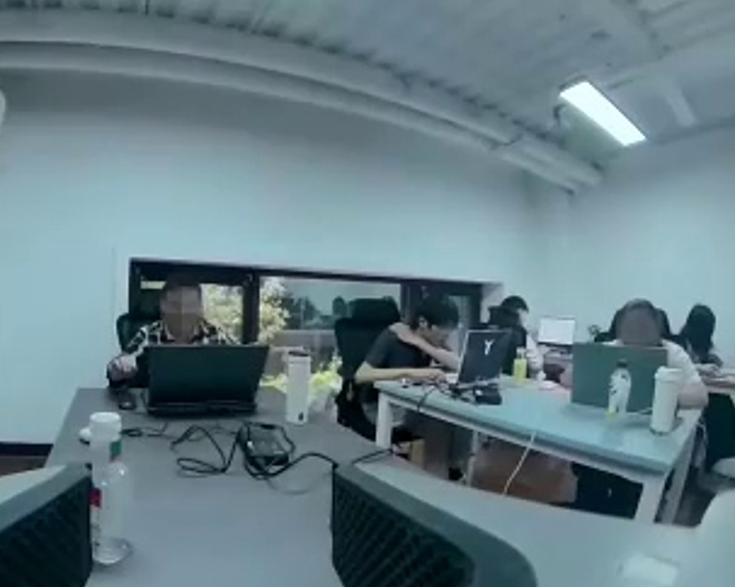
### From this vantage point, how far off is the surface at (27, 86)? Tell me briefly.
About 1.43 metres.

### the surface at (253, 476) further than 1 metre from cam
No.

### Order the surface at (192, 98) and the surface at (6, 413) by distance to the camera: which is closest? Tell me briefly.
It's the surface at (6, 413).

